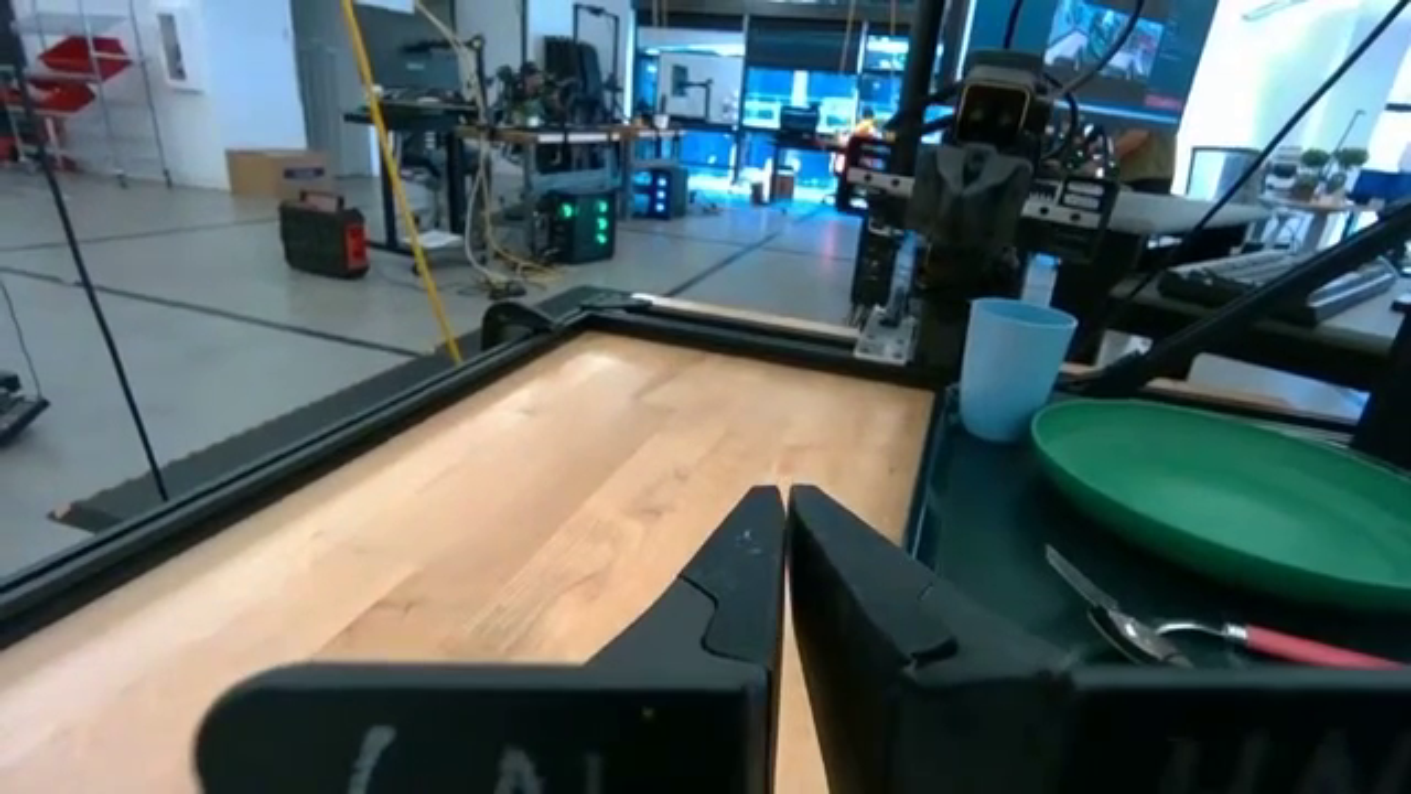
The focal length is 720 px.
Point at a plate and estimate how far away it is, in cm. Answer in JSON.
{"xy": [1262, 506], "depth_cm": 49.2}
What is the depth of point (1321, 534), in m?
0.460
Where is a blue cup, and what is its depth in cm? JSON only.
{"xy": [1021, 331], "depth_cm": 54.3}
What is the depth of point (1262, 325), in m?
0.788
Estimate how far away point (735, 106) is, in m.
5.323
